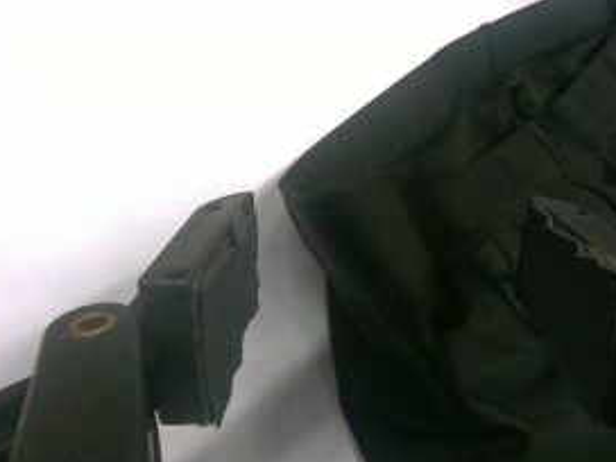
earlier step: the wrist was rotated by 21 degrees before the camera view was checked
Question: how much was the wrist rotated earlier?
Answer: the wrist was rotated by 21 degrees.

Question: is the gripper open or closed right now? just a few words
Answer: open, fingers apart

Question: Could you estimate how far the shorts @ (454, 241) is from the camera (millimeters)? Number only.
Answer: 181

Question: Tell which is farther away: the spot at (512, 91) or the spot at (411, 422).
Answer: spot at (512, 91)

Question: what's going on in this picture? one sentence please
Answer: a robot gripper with two dark, worn fingers is over a dark piece of clothing lying on a white surface.

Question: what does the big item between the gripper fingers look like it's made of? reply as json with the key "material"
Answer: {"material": "fabric"}

